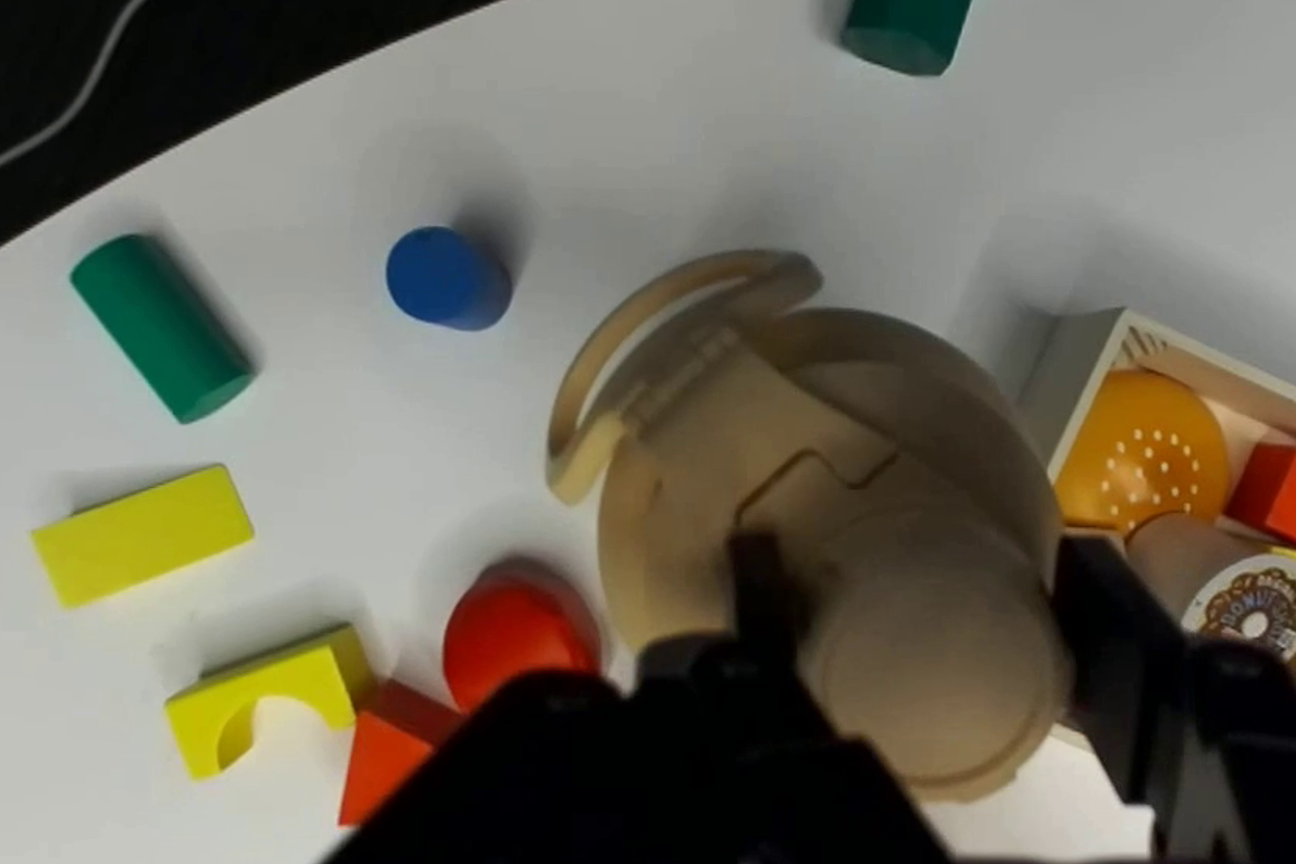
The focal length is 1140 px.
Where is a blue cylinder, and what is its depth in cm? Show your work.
Location: (448, 278)
Edges: (449, 226), (449, 328)
Apparent span = 328 - 226 = 102 px
Actual span ~ 3.2 cm
Depth = focal length * actual span / apparent span = 1140 * 3.2 / 102 = 35.8 cm
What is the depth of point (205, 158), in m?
0.422
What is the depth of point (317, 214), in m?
0.424
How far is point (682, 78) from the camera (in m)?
0.419
